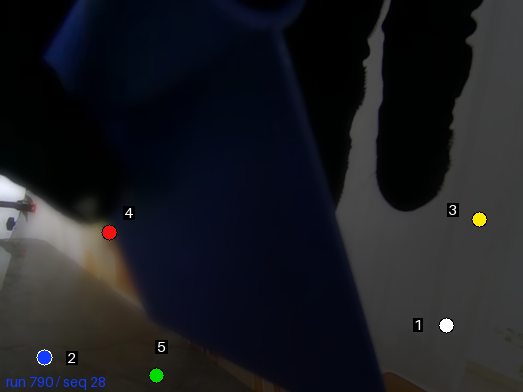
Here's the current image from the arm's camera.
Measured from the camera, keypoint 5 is 46.9 cm away.
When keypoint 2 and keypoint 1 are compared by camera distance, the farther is keypoint 2.
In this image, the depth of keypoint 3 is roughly 28.3 cm.
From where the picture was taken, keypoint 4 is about 66.1 cm away.
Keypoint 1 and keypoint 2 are 44.3 cm apart.
